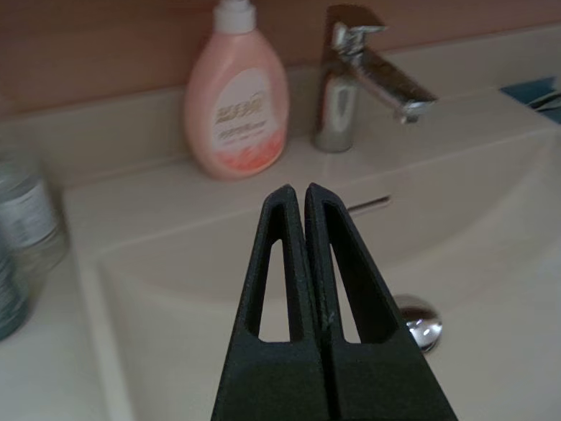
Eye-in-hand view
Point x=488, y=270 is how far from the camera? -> 56.8 cm
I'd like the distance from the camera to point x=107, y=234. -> 42.3 cm
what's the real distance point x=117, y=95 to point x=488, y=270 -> 46.7 cm
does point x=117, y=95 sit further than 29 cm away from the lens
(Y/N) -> Y
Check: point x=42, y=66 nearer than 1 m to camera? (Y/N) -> Y
